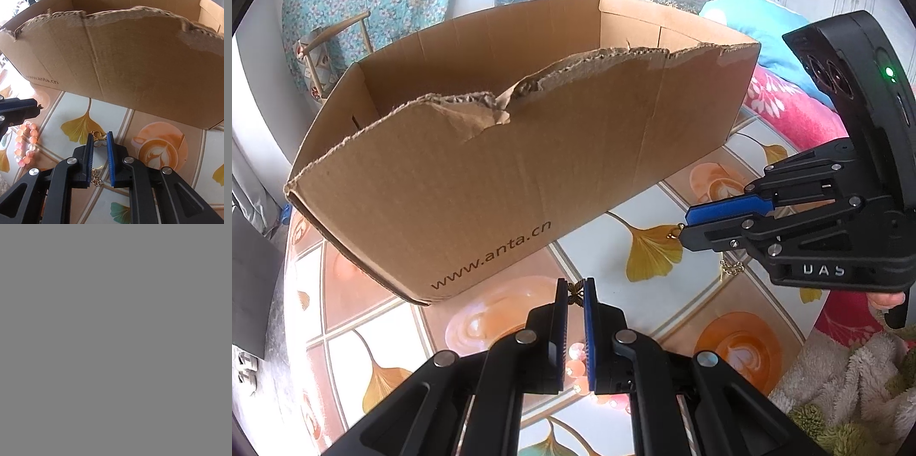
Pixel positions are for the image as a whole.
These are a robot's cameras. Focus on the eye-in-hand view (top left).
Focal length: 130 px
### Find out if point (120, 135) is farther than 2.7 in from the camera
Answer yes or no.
yes

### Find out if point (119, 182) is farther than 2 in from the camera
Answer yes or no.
yes

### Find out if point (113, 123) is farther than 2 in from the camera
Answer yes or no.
yes

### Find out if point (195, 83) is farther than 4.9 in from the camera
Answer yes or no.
no

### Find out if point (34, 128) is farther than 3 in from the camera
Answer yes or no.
yes

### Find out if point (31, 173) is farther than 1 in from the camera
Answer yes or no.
yes

